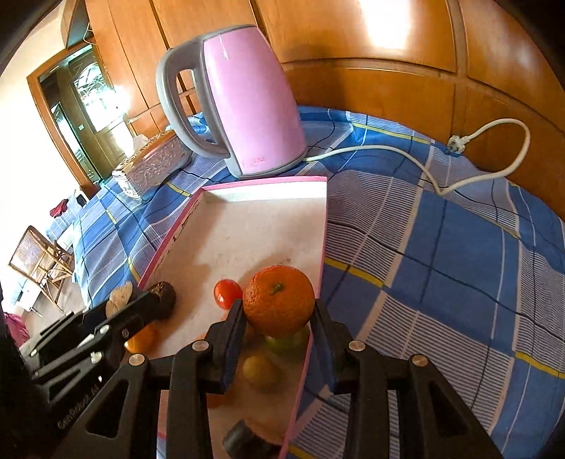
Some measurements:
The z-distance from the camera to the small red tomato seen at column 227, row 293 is 7.1 inches.
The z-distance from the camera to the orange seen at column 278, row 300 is 3.9 inches.
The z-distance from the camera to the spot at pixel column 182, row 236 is 10.5 inches.
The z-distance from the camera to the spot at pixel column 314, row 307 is 4.3 inches.
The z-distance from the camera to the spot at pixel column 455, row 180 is 9.4 inches.
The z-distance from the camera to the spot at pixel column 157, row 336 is 7.5 inches.
